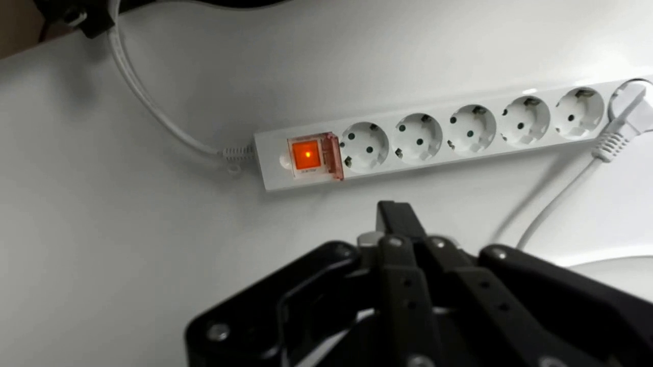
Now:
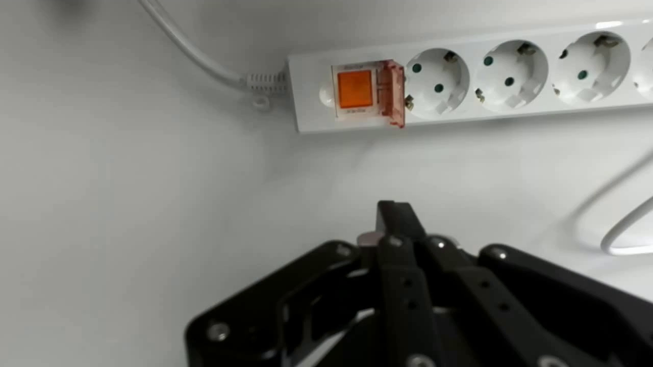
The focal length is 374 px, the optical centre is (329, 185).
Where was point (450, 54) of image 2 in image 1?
[373, 125]
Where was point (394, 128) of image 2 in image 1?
[337, 182]
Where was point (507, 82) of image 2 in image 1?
[418, 142]
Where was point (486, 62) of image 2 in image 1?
[401, 129]
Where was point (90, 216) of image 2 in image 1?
[81, 279]
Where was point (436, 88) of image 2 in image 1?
[368, 150]
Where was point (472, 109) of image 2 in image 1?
[393, 163]
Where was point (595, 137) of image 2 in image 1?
[492, 179]
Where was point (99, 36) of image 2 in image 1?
[101, 126]
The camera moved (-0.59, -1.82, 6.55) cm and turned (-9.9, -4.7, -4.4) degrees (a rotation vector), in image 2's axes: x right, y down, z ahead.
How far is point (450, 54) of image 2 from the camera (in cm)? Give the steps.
In image 1: (373, 125)
Lens distortion: small
Corrected for the turn = (373, 125) rotated by (9.9, 4.7, 4.4) degrees = (415, 60)
Disparity in x = 415 - 450 = -35 px
Pixels from centre = 415 - 329 = 86 px
Depth = (focal length * move right - pixels from centre * move ahead) / disparity = (374 * (-0.59) - 86 * 6.55) / (-35) = (-220.66 - 563.3) / (-35) = -783.96 / (-35) = 22.4 cm
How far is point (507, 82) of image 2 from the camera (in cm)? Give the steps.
In image 1: (418, 142)
Lens distortion: small
Corrected for the turn = (418, 142) rotated by (9.9, 4.7, 4.4) degrees = (461, 81)
Disparity in x = 461 - 507 = -46 px
Pixels from centre = 461 - 329 = 132 px
Depth = (focal length * move right - pixels from centre * move ahead) / disparity = (374 * (-0.59) - 132 * 6.55) / (-46) = (-220.66 - 864.6) / (-46) = -1085.26 / (-46) = 23.6 cm
